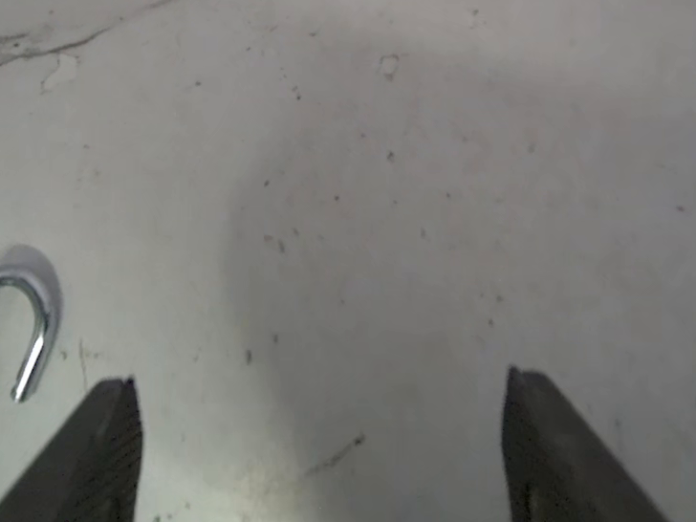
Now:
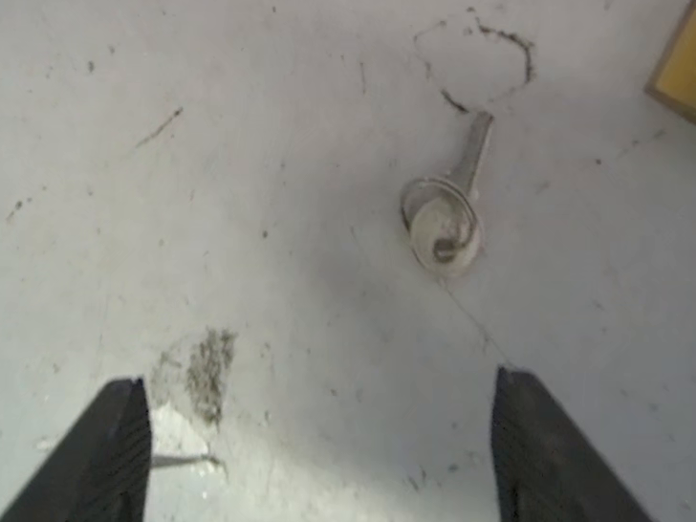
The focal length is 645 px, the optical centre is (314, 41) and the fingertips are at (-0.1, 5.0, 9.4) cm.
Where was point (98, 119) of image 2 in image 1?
[257, 429]
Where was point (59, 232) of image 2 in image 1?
out of view
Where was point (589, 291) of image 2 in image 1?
out of view
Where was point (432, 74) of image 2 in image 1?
out of view
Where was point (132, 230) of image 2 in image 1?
out of view
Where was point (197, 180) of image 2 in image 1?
out of view
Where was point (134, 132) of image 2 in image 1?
[302, 455]
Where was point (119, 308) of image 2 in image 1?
out of view
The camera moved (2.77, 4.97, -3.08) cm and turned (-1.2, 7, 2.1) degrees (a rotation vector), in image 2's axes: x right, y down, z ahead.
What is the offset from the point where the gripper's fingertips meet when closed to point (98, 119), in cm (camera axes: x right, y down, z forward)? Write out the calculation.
Same point in image 1: (257, 429)
Lens distortion: small
Without the rotation = (257, 429) rotated by (1.2, -7, -2.1) degrees = (192, 420)
Shift in y = 420 - 119 = 301 px
Pixels from centre = 420 - 41 = 379 px
Depth = (focal length * move down - pixels from centre * move ahead) / shift = (645 * 4.97 - 379 * (-3.08)) / 301 = (3205.65 - (-1167.32)) / 301 = 4372.97 / 301 = 14.5 cm
Right of the camera = (x - centre x) * depth / focal length = (98 - 314) * 14.5 / 645 = -4.9 cm
Down from the camera = (y - centre y) * depth / focal length = (119 - 41) * 14.5 / 645 = 1.8 cm
From the fingertips = (right, down, depth) - fingertips = (-4.9, 1.8, 14.5) - (-0.1, 5.0, 9.4) = (-4.8, -3.2, 5.1) cm
Would the fingertips close on that exact spot? no
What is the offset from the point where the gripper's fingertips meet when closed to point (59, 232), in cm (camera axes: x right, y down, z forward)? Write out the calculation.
Same point in image 1: out of view, so can't triangulate
Depth by eye ≈ 15.0 cm
Right of the camera ≈ -5.9 cm
Down from the camera ≈ 4.2 cm
From the fingertips = (right, down, depth) - fingertips = (-5.9, 4.2, 15.0) - (-0.1, 5.0, 9.4) = (-5.8, -0.8, 5.6) cm
Would the fingertips close on that exact spot? no
